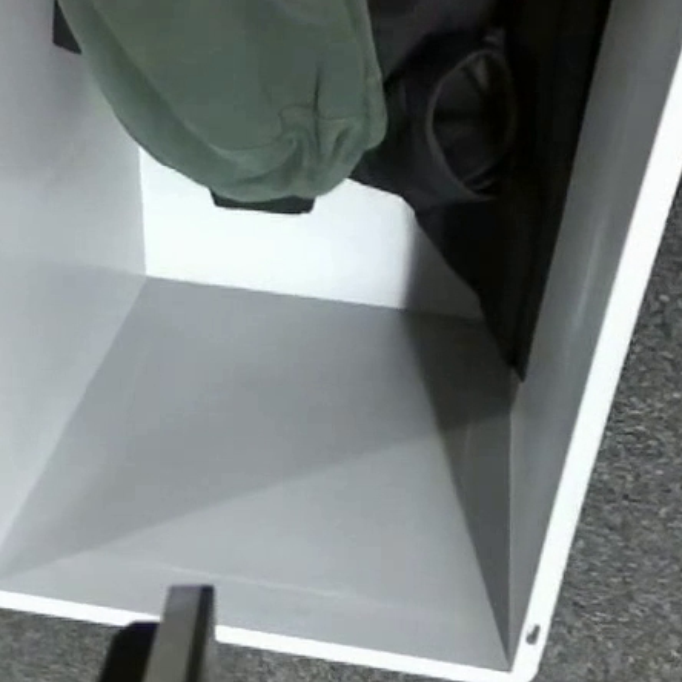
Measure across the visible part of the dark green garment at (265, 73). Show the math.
Physical span ≈ 17.8 cm
Edge pixels: (94, 73), (380, 73)
Apparent span = 380 - 94 = 286 px
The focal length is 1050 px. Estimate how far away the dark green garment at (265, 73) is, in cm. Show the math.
Distance = focal length × physical span / apparent span = 1050 × 17.8 / 286 = 65.3 cm
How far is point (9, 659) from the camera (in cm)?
201.5
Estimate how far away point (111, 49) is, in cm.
63.2
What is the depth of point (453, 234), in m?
0.802
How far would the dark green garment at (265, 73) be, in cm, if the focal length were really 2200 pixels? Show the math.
Distance = focal length × physical span / apparent span = 2200 × 17.8 / 286 = 136.9 cm
